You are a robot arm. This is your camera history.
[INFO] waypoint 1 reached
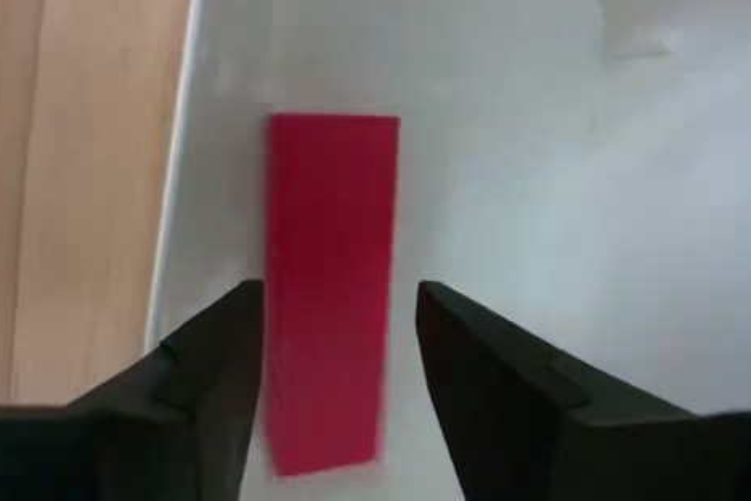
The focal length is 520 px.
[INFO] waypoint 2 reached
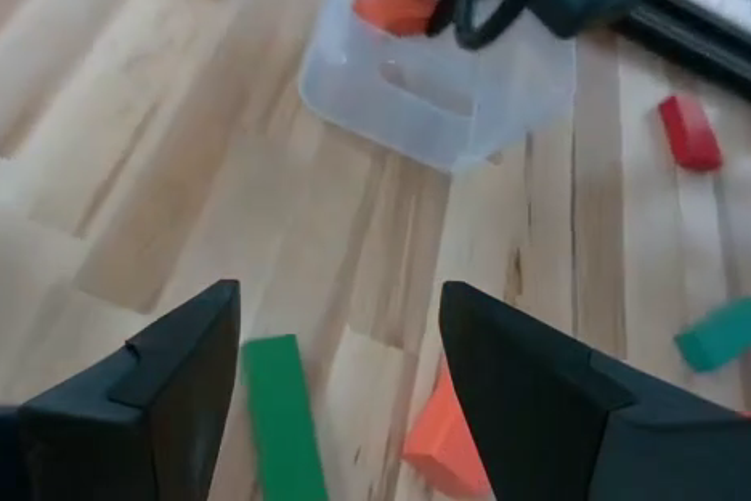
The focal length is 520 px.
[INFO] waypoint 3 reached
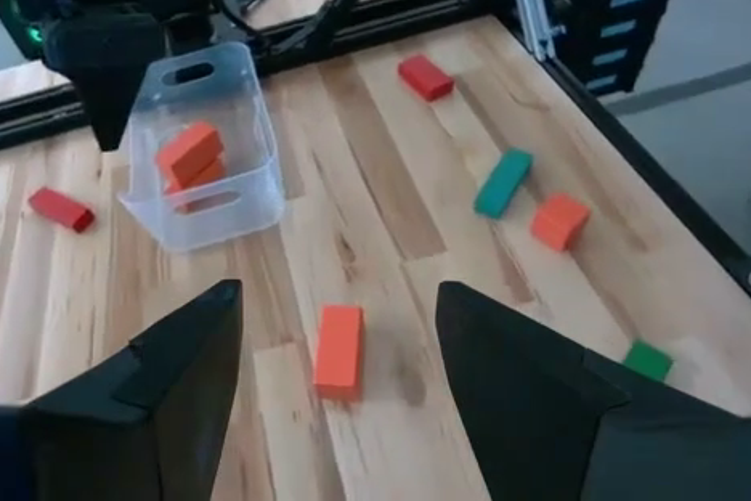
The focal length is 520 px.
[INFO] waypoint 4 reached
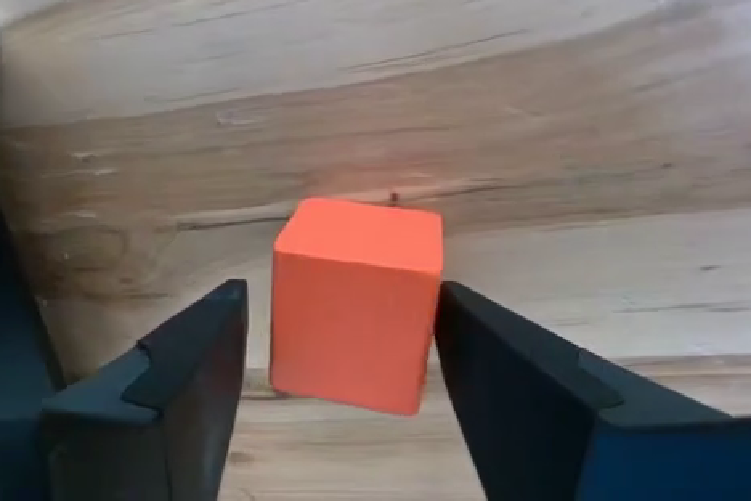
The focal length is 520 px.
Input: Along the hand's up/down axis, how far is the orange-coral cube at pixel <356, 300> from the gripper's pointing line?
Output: Approximately 0.8 cm up.
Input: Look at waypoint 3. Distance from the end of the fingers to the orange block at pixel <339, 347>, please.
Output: The fingertips are 26.7 cm from the orange block at pixel <339, 347>.
